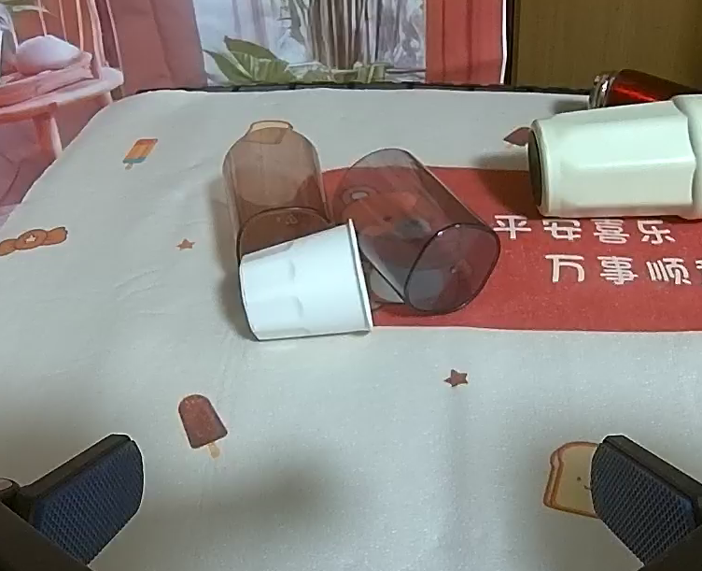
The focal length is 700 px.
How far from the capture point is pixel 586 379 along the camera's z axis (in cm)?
37.0

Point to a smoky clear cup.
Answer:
[417,232]

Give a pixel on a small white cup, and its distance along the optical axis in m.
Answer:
[305, 283], 0.373 m

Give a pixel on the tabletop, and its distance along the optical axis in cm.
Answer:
[473, 442], 34.4 cm

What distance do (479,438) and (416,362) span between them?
0.062m

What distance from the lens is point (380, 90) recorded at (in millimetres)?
665

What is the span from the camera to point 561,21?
764mm

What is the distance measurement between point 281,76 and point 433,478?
653 millimetres

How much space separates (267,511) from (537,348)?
17.9 centimetres

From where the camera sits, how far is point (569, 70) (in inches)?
31.33

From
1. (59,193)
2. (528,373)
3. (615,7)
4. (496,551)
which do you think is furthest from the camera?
(615,7)

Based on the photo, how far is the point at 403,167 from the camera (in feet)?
1.387

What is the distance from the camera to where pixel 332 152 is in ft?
1.886

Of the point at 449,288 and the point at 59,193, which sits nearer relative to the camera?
the point at 449,288

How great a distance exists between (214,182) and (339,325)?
219 millimetres

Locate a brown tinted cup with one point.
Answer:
(274, 190)

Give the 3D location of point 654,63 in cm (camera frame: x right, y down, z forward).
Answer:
(33.9, -24.8, 69.8)

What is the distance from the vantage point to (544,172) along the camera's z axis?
1.461 ft

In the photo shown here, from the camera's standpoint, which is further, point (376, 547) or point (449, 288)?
point (449, 288)

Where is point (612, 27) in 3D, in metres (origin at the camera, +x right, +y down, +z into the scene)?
(0.297, -0.294, 0.716)

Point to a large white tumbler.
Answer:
(632, 157)

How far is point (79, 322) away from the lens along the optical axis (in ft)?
1.408
